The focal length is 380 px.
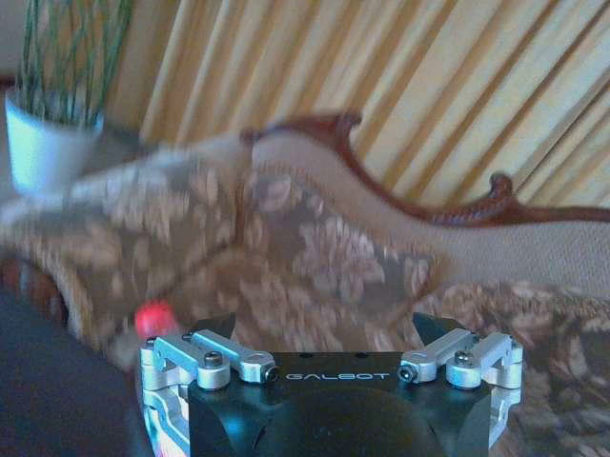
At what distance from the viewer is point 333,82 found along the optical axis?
5.887 feet

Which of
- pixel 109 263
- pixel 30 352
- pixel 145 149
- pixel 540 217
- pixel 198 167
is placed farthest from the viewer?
pixel 145 149

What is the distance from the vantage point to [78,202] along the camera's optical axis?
2.485 ft

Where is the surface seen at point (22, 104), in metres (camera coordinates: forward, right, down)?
(1.424, -1.087, -0.496)

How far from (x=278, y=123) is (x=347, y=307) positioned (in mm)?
711

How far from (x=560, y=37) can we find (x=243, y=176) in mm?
1358

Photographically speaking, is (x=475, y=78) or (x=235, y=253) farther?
(x=475, y=78)

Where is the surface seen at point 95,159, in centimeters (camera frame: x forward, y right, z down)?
(195.4, -110.4, -38.9)

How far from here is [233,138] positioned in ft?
4.64

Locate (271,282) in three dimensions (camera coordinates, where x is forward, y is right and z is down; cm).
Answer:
(113.0, -10.6, 14.7)

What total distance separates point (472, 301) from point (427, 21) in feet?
3.91

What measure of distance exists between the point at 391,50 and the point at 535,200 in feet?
3.13

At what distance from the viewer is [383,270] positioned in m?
1.23

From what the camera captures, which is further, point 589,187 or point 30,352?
point 589,187

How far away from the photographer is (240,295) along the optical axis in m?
1.01

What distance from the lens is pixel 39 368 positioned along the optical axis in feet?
0.95

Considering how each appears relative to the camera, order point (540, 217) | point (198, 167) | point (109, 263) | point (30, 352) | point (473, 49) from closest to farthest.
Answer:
1. point (30, 352)
2. point (109, 263)
3. point (198, 167)
4. point (540, 217)
5. point (473, 49)

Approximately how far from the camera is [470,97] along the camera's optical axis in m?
1.65

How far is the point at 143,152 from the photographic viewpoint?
7.185 ft

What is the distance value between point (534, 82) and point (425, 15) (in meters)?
0.53

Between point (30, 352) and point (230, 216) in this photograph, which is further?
point (230, 216)

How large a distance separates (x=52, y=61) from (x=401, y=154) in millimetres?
1516

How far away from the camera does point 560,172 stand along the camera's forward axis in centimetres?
168.6
